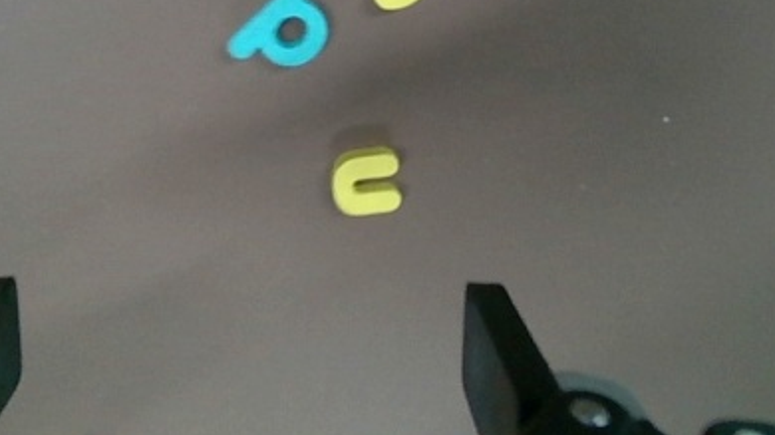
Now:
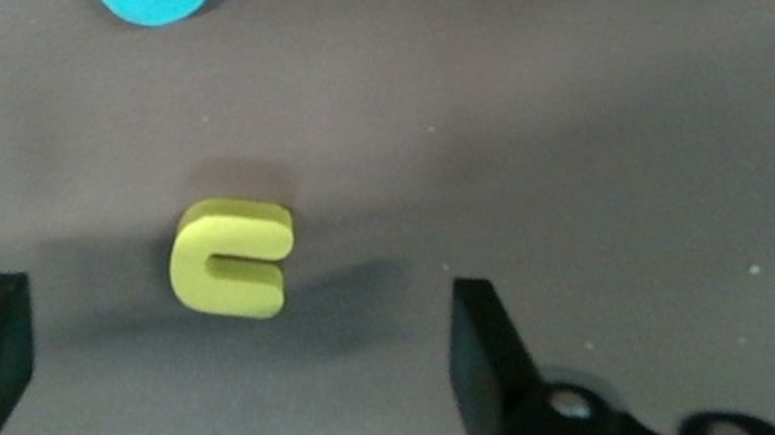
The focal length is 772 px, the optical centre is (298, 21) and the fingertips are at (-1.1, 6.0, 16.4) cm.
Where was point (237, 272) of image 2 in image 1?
[371, 188]
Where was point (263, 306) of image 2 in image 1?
[390, 203]
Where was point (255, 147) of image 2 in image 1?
[364, 117]
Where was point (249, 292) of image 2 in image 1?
[380, 198]
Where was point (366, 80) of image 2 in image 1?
[415, 66]
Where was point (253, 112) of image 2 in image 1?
[359, 98]
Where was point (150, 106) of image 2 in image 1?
[303, 108]
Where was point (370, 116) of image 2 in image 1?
[423, 85]
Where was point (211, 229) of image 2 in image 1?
[351, 167]
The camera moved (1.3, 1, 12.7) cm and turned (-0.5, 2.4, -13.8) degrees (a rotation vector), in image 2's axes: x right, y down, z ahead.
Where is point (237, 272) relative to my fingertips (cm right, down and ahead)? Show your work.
Same point in image 1: (371, 188)
Lens distortion: small
Corrected for the turn = (371, 188) rotated by (0.5, -2.4, 13.8) degrees = (298, 189)
Disparity in y = 189 - 272 = -83 px
Pixels from centre = 189 - 21 = 168 px
Depth = (focal length × move down - pixels from centre × move ahead) / disparity = (772 × 1 - 168 × 12.7) / (-83) = (772 - 2133.6) / (-83) = -1361.6 / (-83) = 16.4 cm
Right of the camera = (x - centre x) × depth / focal length = (237 - 298) × 16.4 / 772 = -1.3 cm
Down from the camera = (y - centre y) × depth / focal length = (272 - 21) × 16.4 / 772 = 5.3 cm
Offset = (right, down, depth) - fingertips = (-1.3, 5.3, 16.4) - (-1.1, 6.0, 16.4) = (-0.2, -0.7, 0.0) cm
Between the fingers? yes
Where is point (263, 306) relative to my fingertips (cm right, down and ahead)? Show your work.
Same point in image 1: (390, 203)
Lens distortion: small
Corrected for the turn = (390, 203) rotated by (0.5, -2.4, 13.8) degrees = (313, 208)
Disparity in y = 208 - 306 = -98 px
Pixels from centre = 208 - 21 = 187 px
Depth = (focal length × move down - pixels from centre × move ahead) / disparity = (772 × 1 - 187 × 12.7) / (-98) = (772 - 2374.9) / (-98) = -1602.9 / (-98) = 16.4 cm
Right of the camera = (x - centre x) × depth / focal length = (263 - 298) × 16.4 / 772 = -0.7 cm
Down from the camera = (y - centre y) × depth / focal length = (306 - 21) × 16.4 / 772 = 6.1 cm
Offset = (right, down, depth) - fingertips = (-0.7, 6.1, 16.4) - (-1.1, 6.0, 16.4) = (0.4, 0.1, 0.0) cm
Between the fingers? yes
